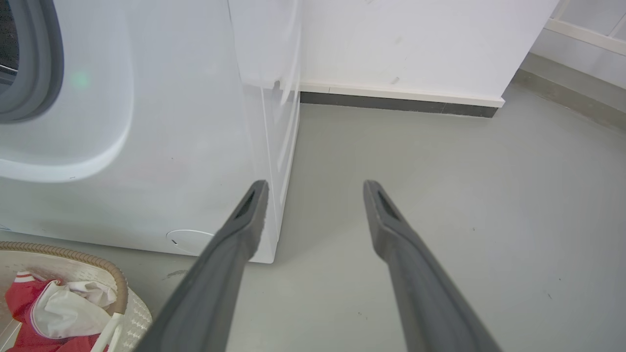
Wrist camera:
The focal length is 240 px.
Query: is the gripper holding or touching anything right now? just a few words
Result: nothing, it's empty
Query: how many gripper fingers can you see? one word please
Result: two
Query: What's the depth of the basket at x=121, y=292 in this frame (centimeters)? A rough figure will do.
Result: About 28 cm
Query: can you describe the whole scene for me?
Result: a white front-loading machine with a round door stands on a plain grey floor, next to a white wall or panel with a dark strip along its base. a woven basket with red and white fabric in it sits at the lower left. two grey gripper fingers reach in from the bottom.
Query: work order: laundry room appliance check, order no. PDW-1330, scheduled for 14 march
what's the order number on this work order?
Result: the order number is PDW-1330.
